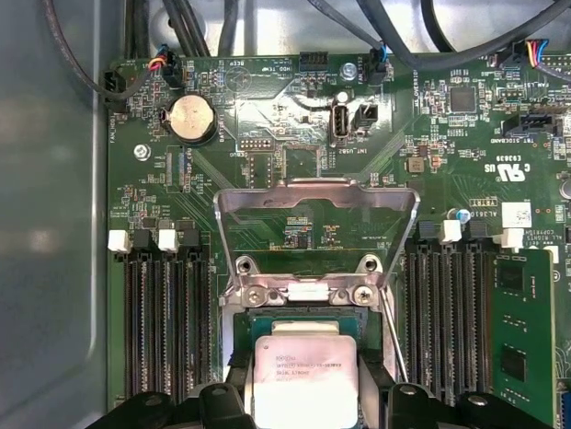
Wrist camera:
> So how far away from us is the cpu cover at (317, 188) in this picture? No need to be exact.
Around 16 centimeters.
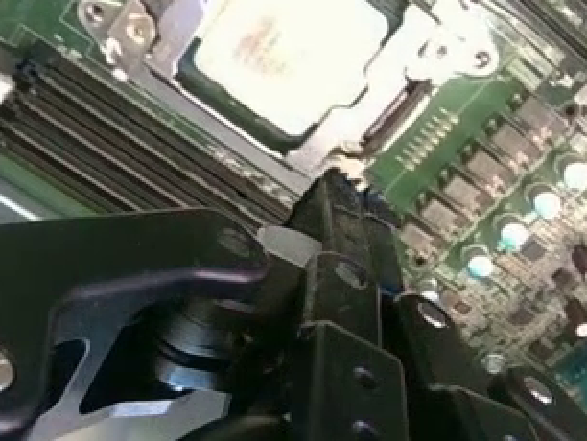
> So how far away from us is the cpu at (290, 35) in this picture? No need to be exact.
Around 21 centimeters.
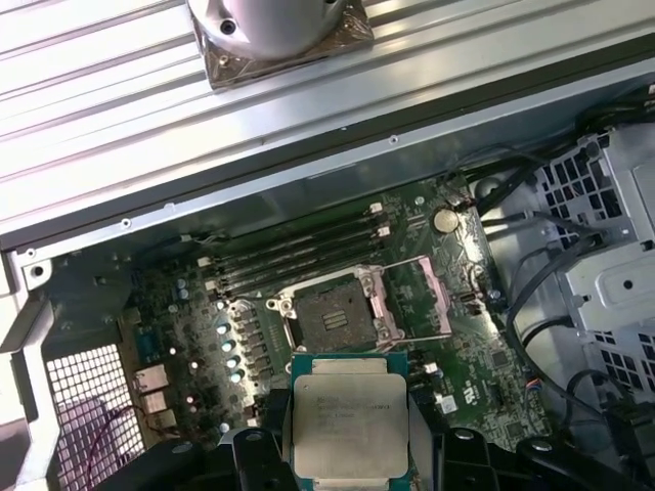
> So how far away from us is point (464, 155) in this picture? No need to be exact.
Around 31 centimeters.
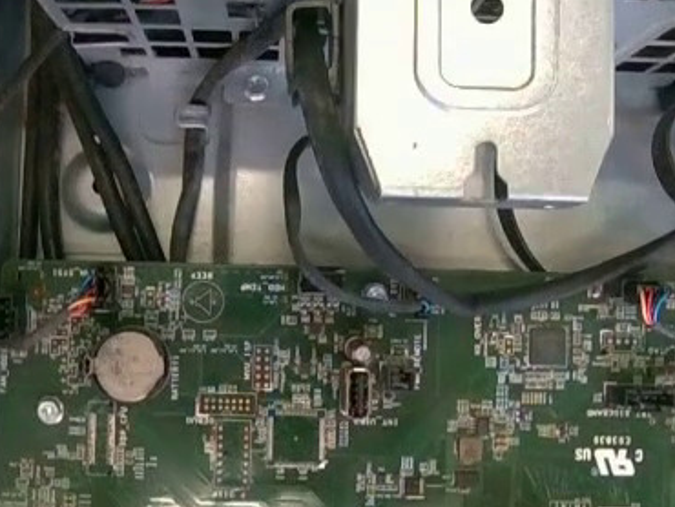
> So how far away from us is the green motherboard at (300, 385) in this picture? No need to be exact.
Around 21 centimeters.
